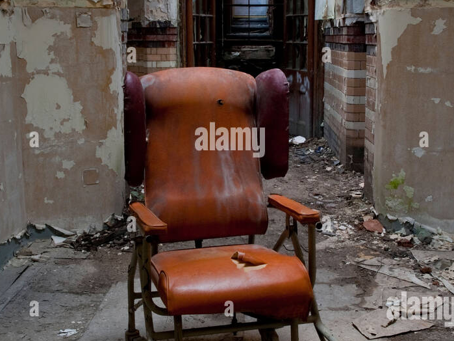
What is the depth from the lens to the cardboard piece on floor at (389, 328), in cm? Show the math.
Edge pixels: (357, 330), (431, 321)
Physical span across the view ≈ 35.7 cm
Span in pixels = √((431 − 357)² + (330 − 321)²) = 75 px
Focal length ≈ 640 px
Distance from the camera = focal length × physical span ÷ span in pixels = 640 × 35.7 ÷ 75 = 304.6 cm
